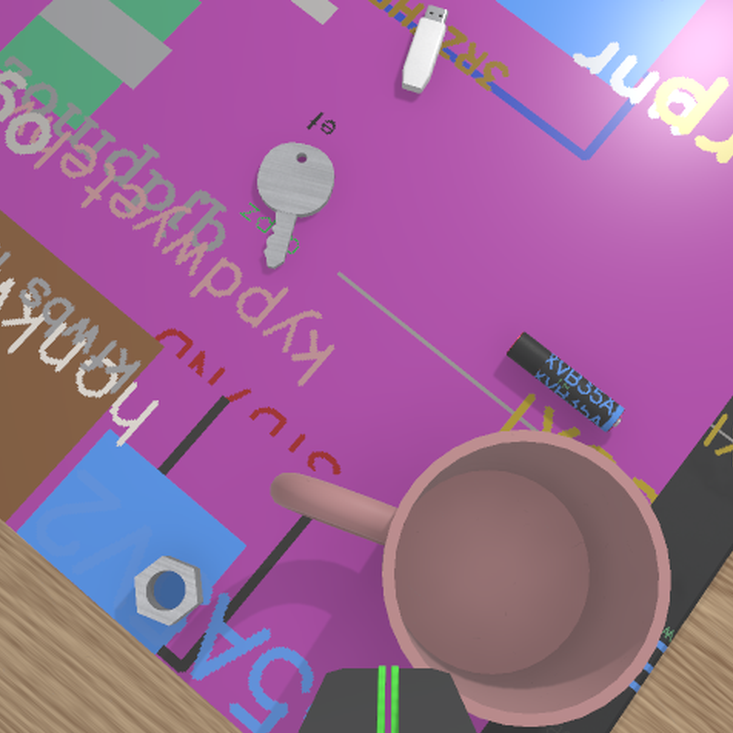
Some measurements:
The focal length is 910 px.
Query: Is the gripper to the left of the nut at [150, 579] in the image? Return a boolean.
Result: false
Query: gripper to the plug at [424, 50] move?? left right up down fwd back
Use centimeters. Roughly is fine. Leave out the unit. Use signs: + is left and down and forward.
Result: (-1, -8, +26)
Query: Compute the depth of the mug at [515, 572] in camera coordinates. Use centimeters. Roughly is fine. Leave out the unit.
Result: 30
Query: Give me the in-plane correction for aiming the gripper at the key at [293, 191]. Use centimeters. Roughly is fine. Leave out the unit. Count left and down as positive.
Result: (+4, -3)
